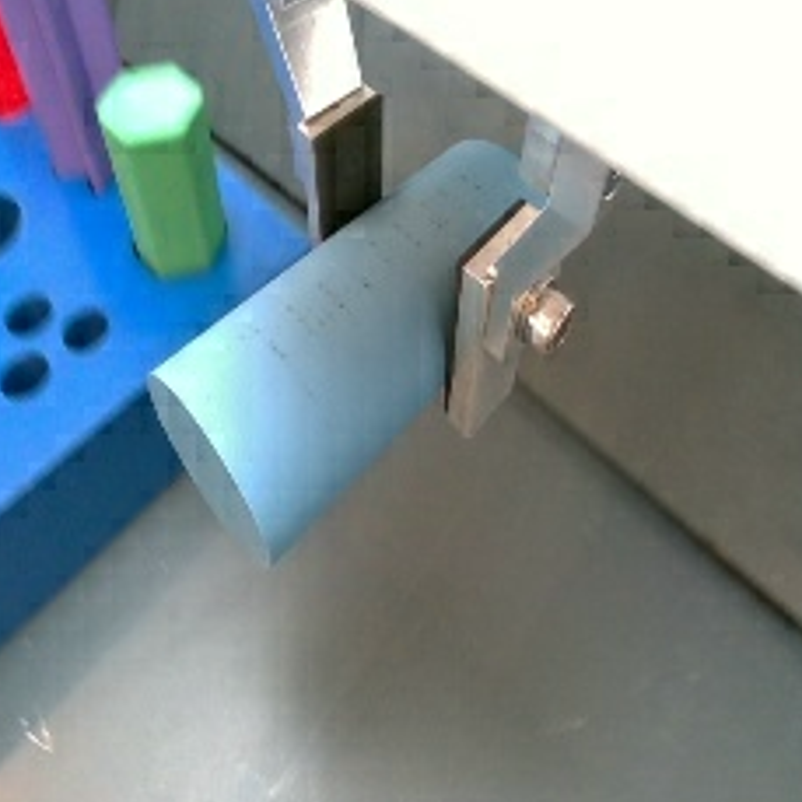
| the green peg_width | 3.8 cm. |
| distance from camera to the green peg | 21.2 cm. |
